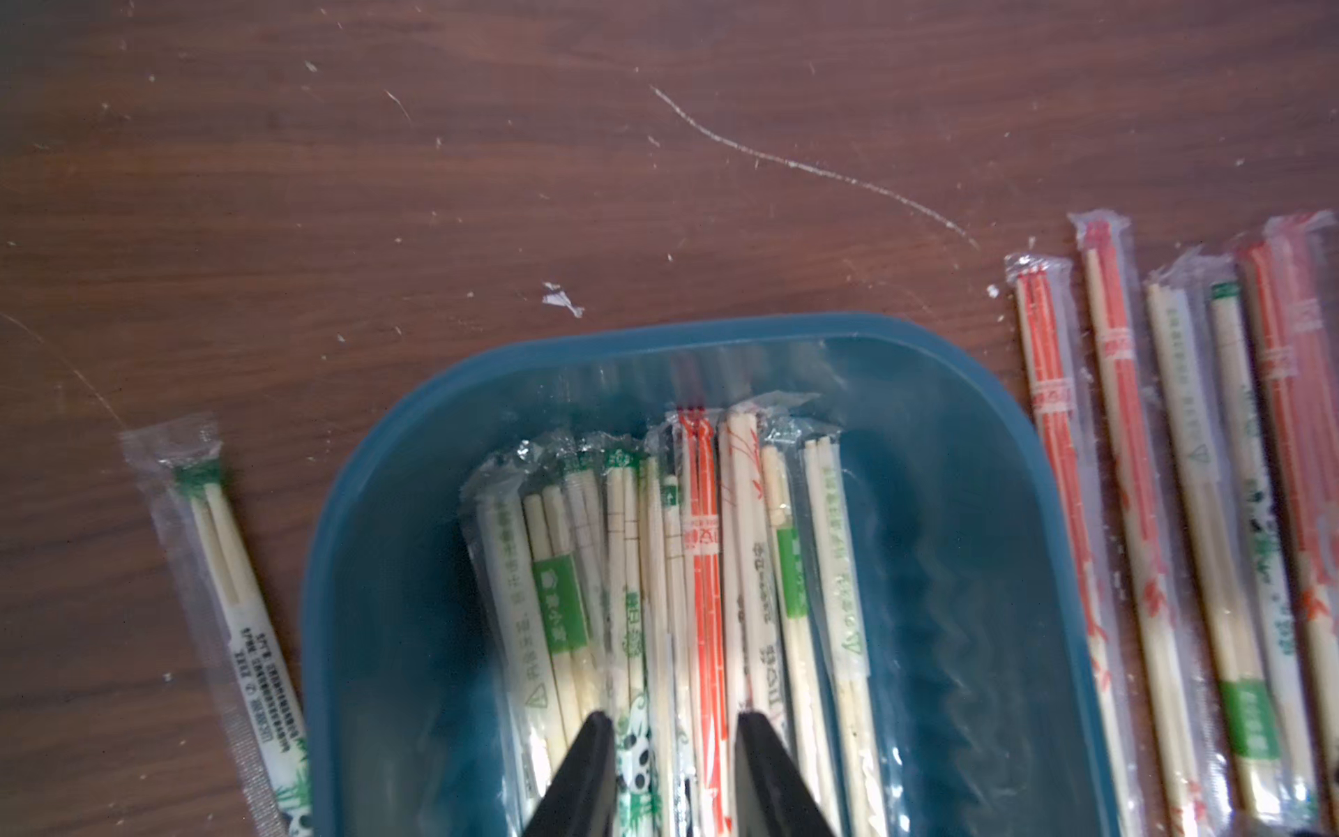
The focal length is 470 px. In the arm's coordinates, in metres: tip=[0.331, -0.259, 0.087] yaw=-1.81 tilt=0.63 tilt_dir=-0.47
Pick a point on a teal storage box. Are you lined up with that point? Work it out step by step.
Teal storage box: pixel (987, 722)
Spot straight below the gripper: (644, 649)
Gap right in the picture ≈ 0.093 m
Gap up in the picture ≈ -0.015 m
Picture right, in the arm's axes = (cos(yaw), sin(yaw)) = (cos(-1.81), sin(-1.81)) = (-0.237, -0.972)
Picture up, in the arm's axes = (-sin(yaw), cos(yaw)) = (0.972, -0.237)
Move = gap right × picture right + gap up × picture up = 0.093 × (-0.237, -0.972) + (-0.015) × (0.972, -0.237) = (-0.037, -0.087) m
Target = tip + move = (0.331, -0.259) + (-0.037, -0.087) = (0.294, -0.346) m
Distance to move = √((-0.037)² + (-0.087)²) = 0.095 m
Lined up (within 0.02 m)? 0.095 ≥ 0.02, so no
